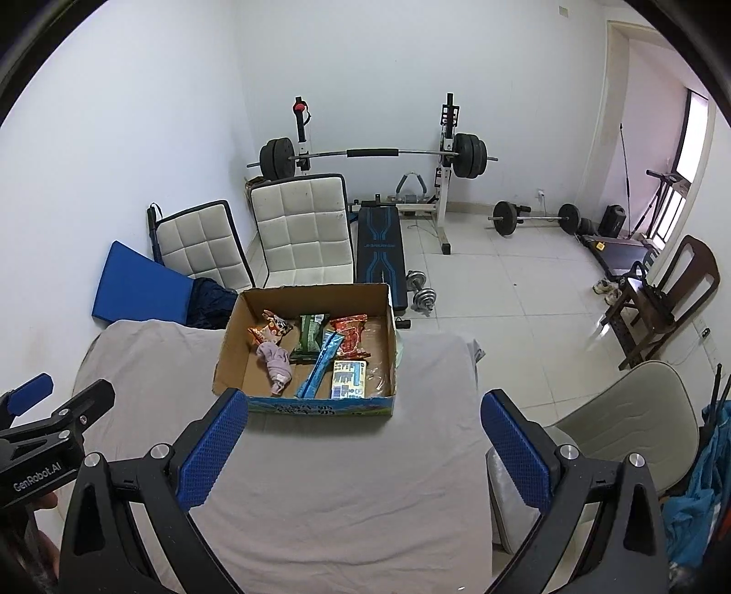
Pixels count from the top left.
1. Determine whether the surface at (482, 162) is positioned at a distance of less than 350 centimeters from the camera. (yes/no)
yes
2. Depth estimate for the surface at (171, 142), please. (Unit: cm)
121
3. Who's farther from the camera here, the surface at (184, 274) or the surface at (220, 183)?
surface at (220, 183)
